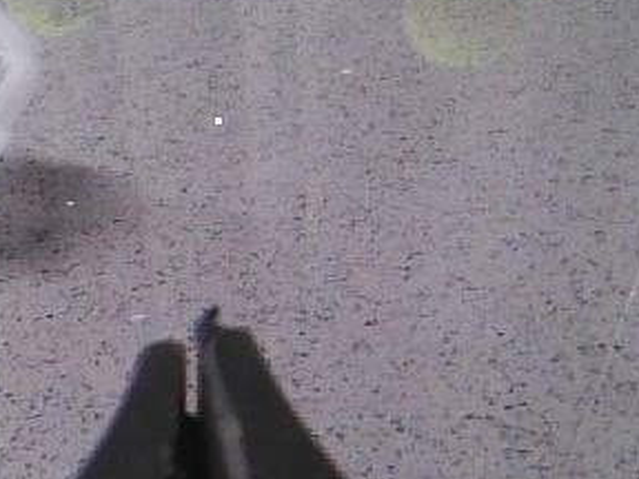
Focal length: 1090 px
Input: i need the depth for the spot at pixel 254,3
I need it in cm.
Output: 59.7
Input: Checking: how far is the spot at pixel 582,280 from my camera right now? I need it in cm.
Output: 41.7
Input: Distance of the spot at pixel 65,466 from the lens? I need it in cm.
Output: 34.5
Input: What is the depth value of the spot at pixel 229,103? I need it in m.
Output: 0.515
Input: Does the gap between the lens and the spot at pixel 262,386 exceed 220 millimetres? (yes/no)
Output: no
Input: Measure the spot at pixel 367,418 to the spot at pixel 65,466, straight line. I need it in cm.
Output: 9.7
